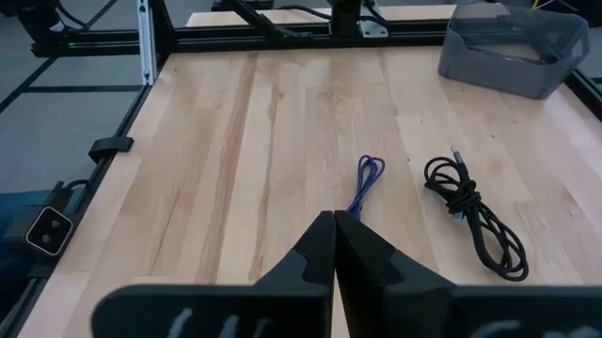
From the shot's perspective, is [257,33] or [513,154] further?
[257,33]

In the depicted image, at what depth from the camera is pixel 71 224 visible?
34.7cm

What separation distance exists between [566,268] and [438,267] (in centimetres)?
12.8

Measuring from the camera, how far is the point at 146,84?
537mm

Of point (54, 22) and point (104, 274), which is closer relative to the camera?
point (104, 274)

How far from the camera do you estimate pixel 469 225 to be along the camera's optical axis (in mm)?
318

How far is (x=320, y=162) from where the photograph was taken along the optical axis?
0.406 metres

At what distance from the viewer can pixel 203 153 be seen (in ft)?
1.396

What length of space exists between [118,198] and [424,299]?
1.383 ft

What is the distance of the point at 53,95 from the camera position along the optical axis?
6.247 ft

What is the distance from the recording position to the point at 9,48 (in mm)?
2295

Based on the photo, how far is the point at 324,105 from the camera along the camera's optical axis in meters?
0.482

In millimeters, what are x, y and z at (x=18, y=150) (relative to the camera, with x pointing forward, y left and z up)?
(1589, 1501, 104)

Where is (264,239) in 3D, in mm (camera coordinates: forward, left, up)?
(338, 42, -77)

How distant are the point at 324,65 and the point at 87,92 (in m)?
1.968

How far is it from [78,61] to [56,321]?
2499 millimetres

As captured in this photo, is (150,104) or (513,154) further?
(150,104)
